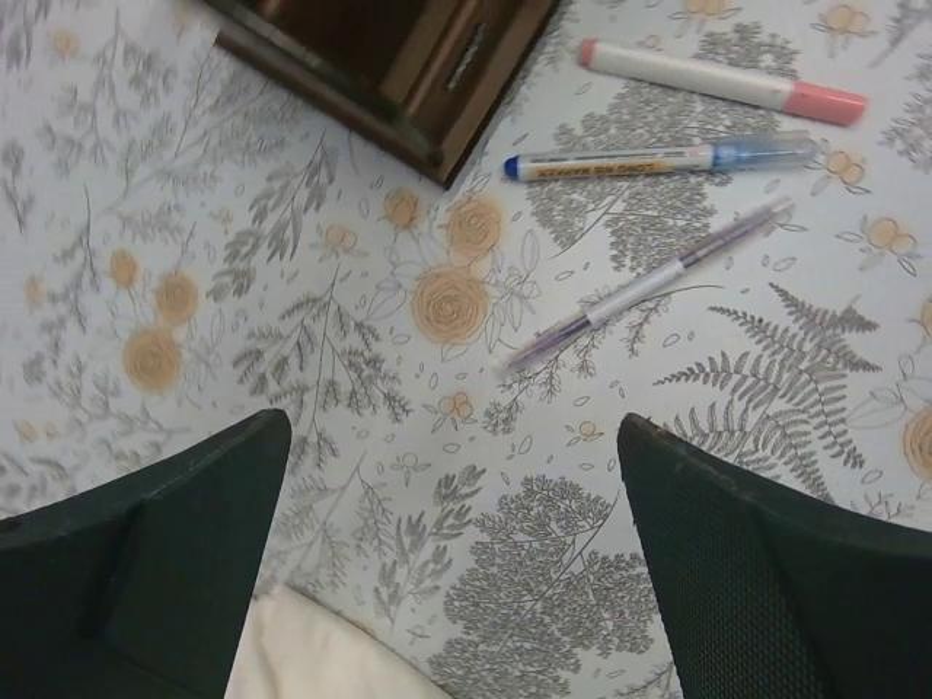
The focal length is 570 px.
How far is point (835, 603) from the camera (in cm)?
6.2
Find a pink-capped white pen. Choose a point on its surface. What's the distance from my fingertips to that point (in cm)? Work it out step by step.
Where the fingertips would meet: at (449, 424), depth ≈ 14.9 cm
Pink-capped white pen: at (797, 98), depth ≈ 24.4 cm
Ahead = object depth - fingertip depth = 24.4 - 14.9 = 9.5 cm
Right of the fingertips ≈ 14.9 cm
Down from the fingertips ≈ -12.9 cm
Total distance = √(ahead² + right² + down²) = √(9.5² + 14.9² + (-12.9)²) = 21.9 cm
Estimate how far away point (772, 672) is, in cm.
7.6
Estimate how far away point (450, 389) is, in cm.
29.8
